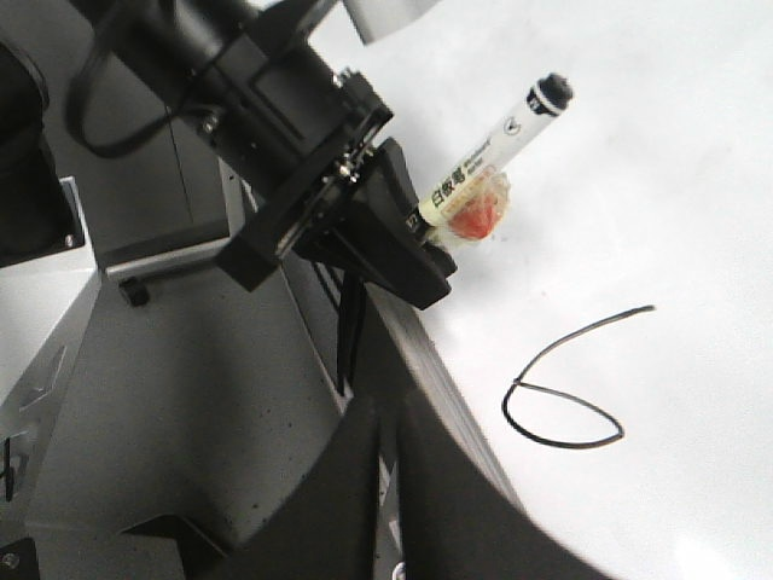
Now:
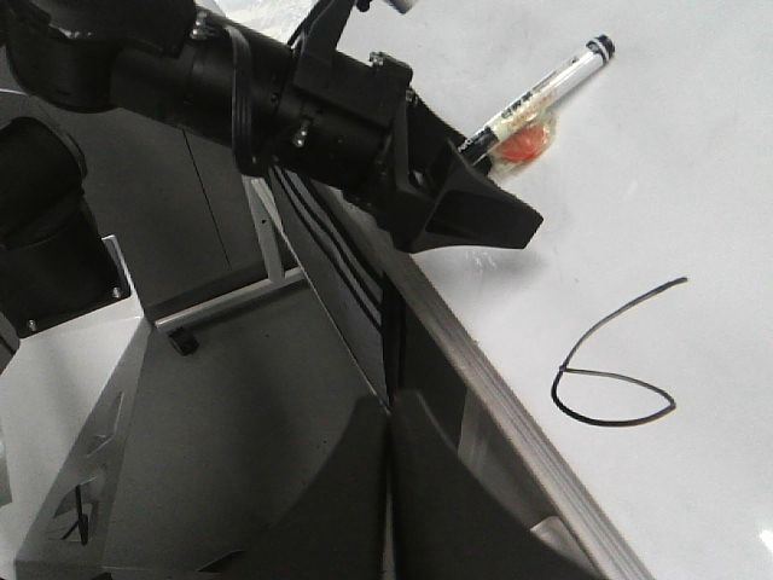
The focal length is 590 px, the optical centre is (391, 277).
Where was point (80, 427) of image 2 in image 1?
[15, 378]
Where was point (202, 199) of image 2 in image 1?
[169, 148]
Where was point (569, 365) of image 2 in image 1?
[523, 379]
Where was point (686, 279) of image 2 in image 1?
[653, 308]
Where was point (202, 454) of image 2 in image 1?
[142, 408]
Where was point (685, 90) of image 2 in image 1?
[676, 118]
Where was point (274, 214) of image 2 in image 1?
hidden
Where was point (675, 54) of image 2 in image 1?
[672, 80]
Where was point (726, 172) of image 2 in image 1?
[705, 207]
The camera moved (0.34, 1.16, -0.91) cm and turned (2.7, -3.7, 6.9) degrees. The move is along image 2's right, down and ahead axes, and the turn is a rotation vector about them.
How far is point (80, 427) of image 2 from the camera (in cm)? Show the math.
Match in image 1: (15, 378)
Lens distortion: small
With the camera's turn undone = (15, 378) rotated by (-2.7, 3.7, -6.9) degrees = (79, 444)
Disparity in y = 444 - 427 = 17 px
Pixels from centre = 444 - 277 = 167 px
Depth = (focal length × move down - pixels from centre × move ahead) / disparity = (590 × 1.16 - 167 × (-0.91)) / 17 = (684.4 - (-151.97)) / 17 = 836.37 / 17 = 49.2 cm
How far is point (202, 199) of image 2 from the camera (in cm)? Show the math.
Match in image 1: (169, 148)
Lens distortion: small
With the camera's turn undone = (169, 148) rotated by (-2.7, 3.7, -6.9) degrees = (201, 204)
Disparity in y = 204 - 199 = 5 px, too small to triangulate
Depth by eye ≈ 122.8 cm
